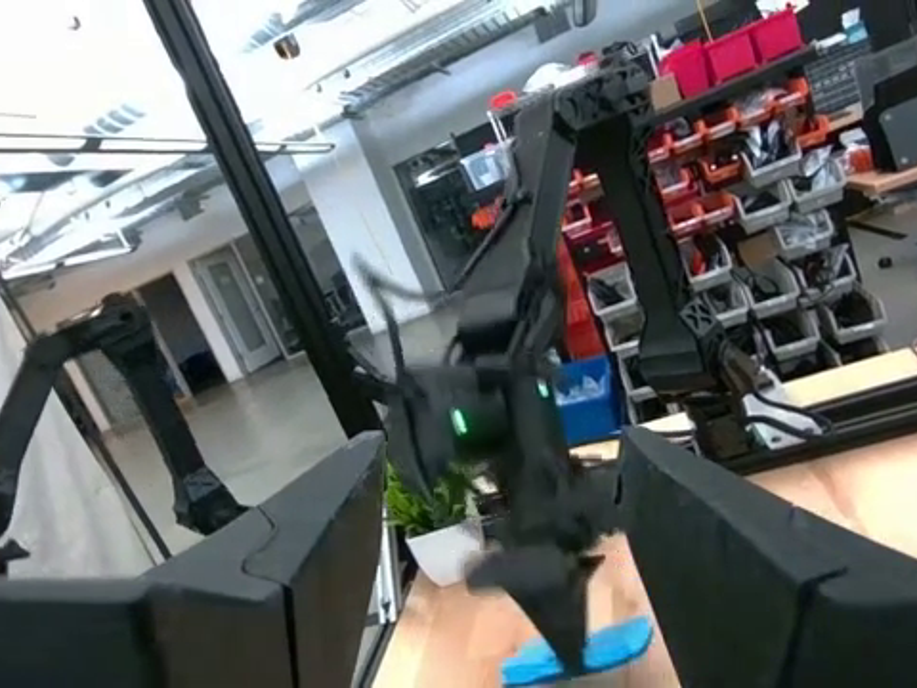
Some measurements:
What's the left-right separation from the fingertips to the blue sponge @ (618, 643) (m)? 0.116 to the right
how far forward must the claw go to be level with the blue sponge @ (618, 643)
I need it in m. 0.231
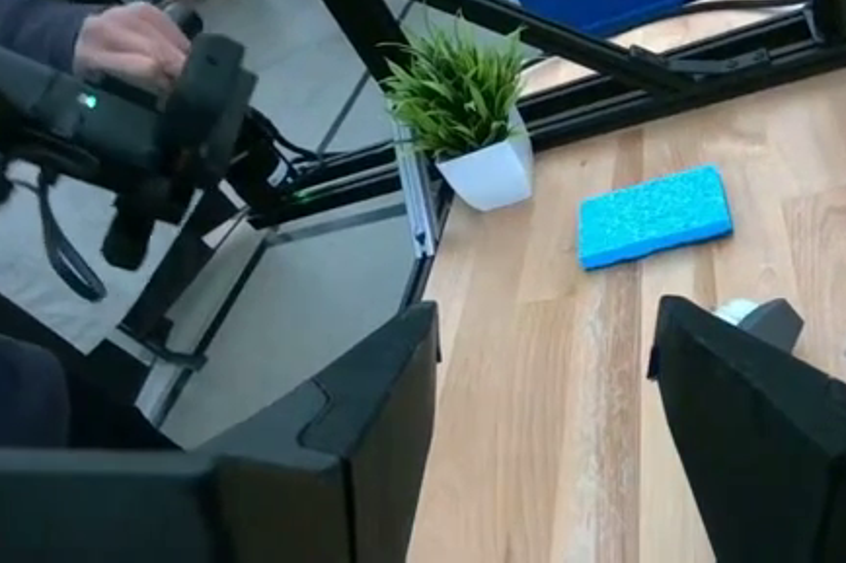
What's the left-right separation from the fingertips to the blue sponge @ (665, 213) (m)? 0.117 to the right
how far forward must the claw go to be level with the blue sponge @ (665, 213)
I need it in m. 0.313
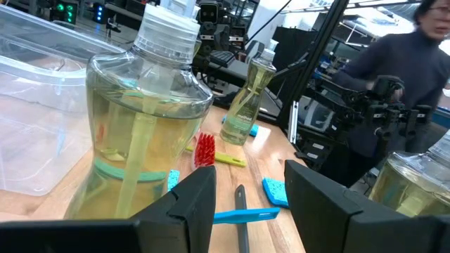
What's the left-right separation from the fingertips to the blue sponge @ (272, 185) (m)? 0.072 to the right
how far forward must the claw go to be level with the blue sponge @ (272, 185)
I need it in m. 0.258
